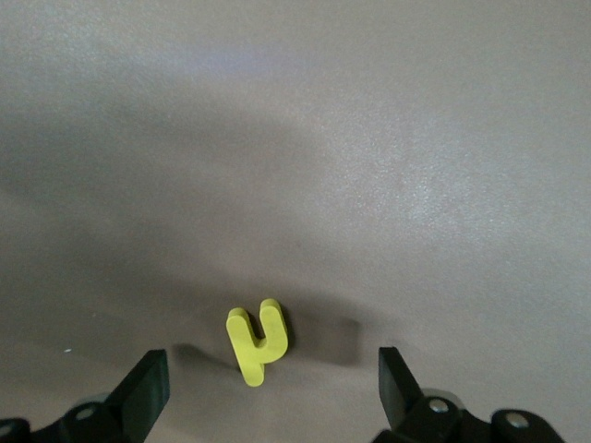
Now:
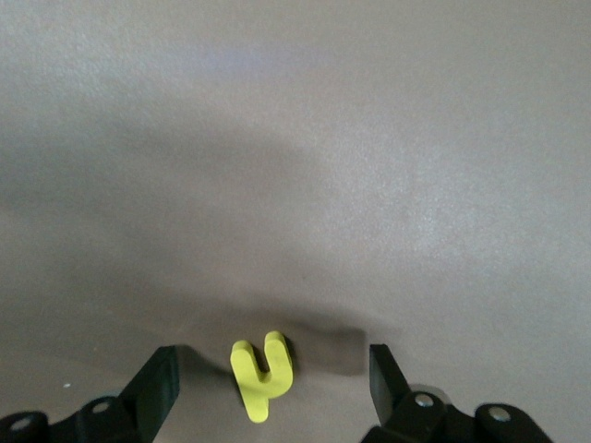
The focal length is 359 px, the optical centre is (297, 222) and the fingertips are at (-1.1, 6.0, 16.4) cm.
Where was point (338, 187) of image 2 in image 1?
[333, 155]
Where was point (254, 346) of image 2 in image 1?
[250, 313]
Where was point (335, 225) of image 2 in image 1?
[330, 193]
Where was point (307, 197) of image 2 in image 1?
[302, 166]
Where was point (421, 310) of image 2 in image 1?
[415, 279]
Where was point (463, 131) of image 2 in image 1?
[459, 97]
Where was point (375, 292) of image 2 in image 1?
[369, 260]
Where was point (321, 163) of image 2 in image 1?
[316, 131]
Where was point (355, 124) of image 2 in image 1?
[350, 90]
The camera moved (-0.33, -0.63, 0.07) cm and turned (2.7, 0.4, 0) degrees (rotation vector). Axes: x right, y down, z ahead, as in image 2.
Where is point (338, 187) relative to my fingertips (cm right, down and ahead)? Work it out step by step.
Same point in image 1: (333, 155)
Lens distortion: small
With the camera's turn undone = (333, 155) rotated by (-2.7, -0.4, 0) degrees = (330, 172)
Disparity in y = 172 - 187 = -15 px
Pixels from centre = 172 - 222 = -50 px
Depth = (focal length * move down - pixels from centre * move ahead) / disparity = (359 * (-0.63) - (-50) * 0.07) / (-15) = (-226.17 - (-3.5)) / (-15) = -222.67 / (-15) = 14.8 cm
Right of the camera = (x - centre x) * depth / focal length = (338 - 297) * 14.8 / 359 = 1.7 cm
Down from the camera = (y - centre y) * depth / focal length = (187 - 222) * 14.8 / 359 = -1.4 cm
From the fingertips = (right, down, depth) - fingertips = (1.7, -1.4, 14.8) - (-1.1, 6.0, 16.4) = (2.8, -7.4, -1.6) cm
Between the fingers? no
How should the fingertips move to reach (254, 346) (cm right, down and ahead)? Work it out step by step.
Same point in image 1: (250, 313)
Lens distortion: small
With the camera's turn undone = (250, 313) rotated by (-2.7, -0.4, 0) degrees = (247, 331)
Disparity in y = 331 - 346 = -15 px
Pixels from centre = 331 - 222 = 109 px
Depth = (focal length * move down - pixels from centre * move ahead) / disparity = (359 * (-0.63) - 109 * 0.07) / (-15) = (-226.17 - 7.63) / (-15) = -233.8 / (-15) = 15.6 cm
Right of the camera = (x - centre x) * depth / focal length = (254 - 297) * 15.6 / 359 = -1.9 cm
Down from the camera = (y - centre y) * depth / focal length = (346 - 222) * 15.6 / 359 = 5.4 cm
From the fingertips = (right, down, depth) - fingertips = (-1.9, 5.4, 15.6) - (-1.1, 6.0, 16.4) = (-0.8, -0.6, -0.8) cm
Between the fingers? yes
